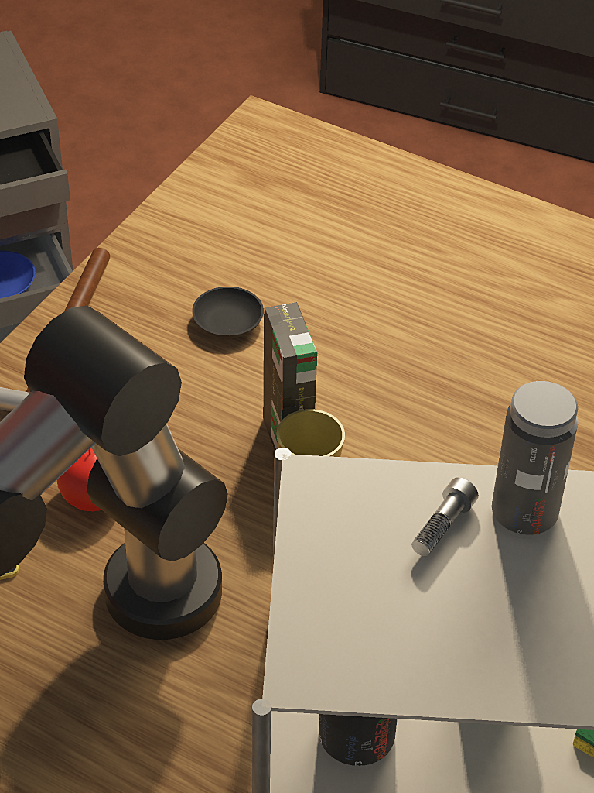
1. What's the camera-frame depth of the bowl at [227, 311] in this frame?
2.14m
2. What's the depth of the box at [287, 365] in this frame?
1.84m
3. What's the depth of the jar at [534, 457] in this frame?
1.49m
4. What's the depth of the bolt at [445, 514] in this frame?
1.56m
